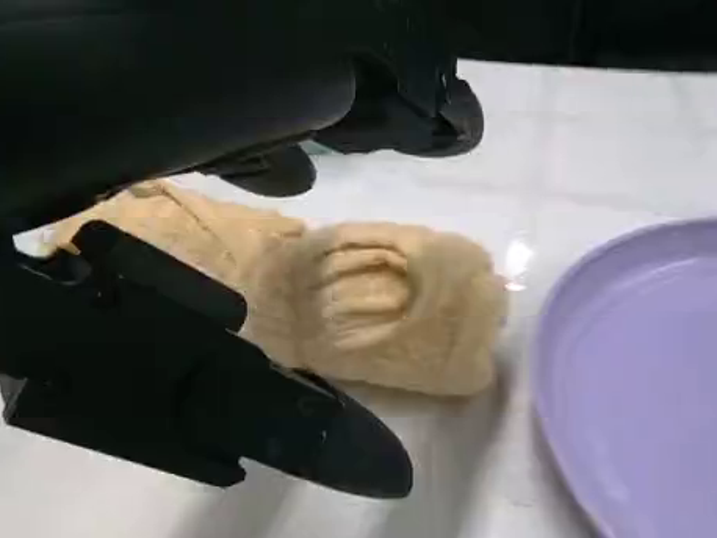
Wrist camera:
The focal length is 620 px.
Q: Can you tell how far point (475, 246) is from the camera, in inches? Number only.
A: 8.9
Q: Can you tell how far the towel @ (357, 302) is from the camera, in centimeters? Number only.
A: 20.7
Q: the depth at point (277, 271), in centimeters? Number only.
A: 21.7
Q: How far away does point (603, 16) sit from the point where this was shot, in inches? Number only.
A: 27.2
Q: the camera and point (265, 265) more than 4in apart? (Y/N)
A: Y
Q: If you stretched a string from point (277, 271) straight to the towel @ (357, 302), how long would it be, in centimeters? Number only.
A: 3.1
